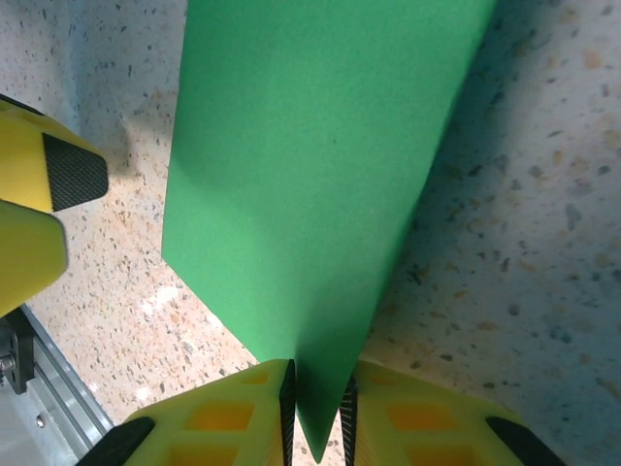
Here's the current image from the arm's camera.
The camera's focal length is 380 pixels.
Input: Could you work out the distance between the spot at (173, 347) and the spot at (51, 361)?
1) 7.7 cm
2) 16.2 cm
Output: 2) 16.2 cm
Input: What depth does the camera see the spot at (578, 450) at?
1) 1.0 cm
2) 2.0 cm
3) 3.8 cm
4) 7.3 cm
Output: 4) 7.3 cm
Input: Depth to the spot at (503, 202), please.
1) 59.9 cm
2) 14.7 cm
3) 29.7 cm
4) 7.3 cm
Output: 4) 7.3 cm
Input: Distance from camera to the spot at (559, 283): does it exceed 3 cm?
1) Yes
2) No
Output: 1) Yes
